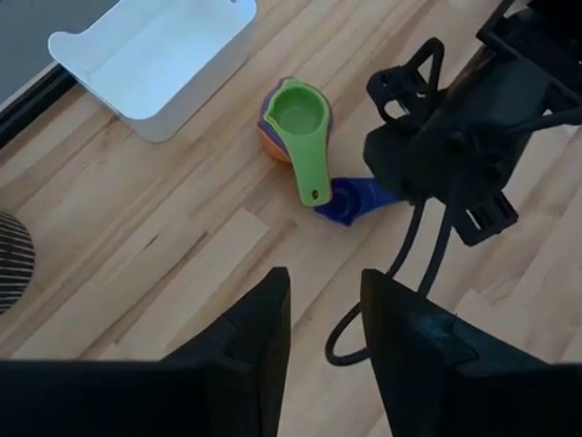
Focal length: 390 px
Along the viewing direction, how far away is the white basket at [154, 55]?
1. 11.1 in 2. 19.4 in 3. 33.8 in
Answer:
2. 19.4 in
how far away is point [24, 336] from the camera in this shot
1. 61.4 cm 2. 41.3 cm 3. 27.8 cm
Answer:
2. 41.3 cm
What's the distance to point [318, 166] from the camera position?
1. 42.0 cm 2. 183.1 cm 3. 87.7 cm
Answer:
1. 42.0 cm
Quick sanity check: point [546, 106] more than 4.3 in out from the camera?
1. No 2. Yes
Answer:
2. Yes
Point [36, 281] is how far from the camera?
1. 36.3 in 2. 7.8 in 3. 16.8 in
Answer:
3. 16.8 in
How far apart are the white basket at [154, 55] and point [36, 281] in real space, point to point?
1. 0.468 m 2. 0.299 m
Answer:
2. 0.299 m
